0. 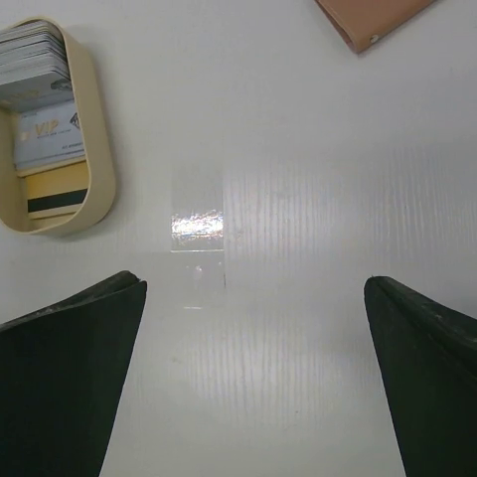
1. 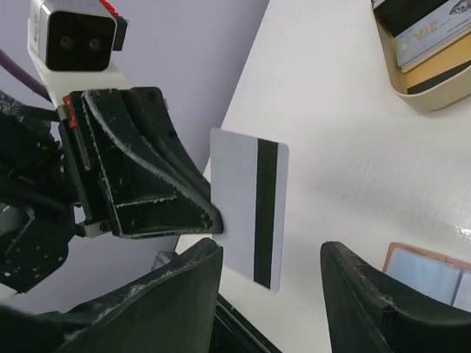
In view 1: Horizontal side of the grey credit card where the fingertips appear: left
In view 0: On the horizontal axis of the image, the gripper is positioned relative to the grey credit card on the right.
